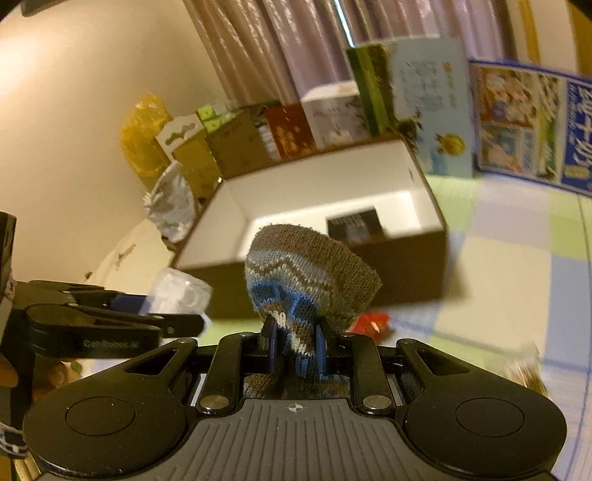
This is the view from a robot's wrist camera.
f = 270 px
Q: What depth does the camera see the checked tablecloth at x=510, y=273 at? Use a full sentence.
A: From where the picture was taken, the checked tablecloth at x=510, y=273 is about 28.5 cm away.
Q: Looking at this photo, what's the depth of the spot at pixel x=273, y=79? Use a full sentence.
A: The spot at pixel x=273, y=79 is at a depth of 141.7 cm.
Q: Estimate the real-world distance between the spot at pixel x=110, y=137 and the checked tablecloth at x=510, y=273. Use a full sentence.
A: Measured point to point, the spot at pixel x=110, y=137 and the checked tablecloth at x=510, y=273 are 184.8 cm apart.
